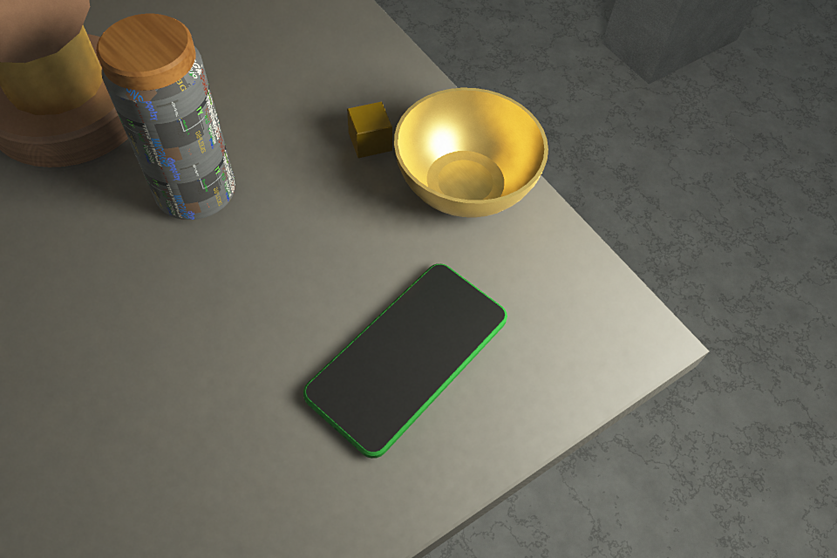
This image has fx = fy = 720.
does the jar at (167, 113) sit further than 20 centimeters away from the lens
yes
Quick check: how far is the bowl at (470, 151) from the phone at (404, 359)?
roughly 20.4 centimeters
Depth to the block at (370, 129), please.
roughly 58.4 centimeters
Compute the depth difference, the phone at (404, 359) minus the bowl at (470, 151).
roughly -10.8 centimeters
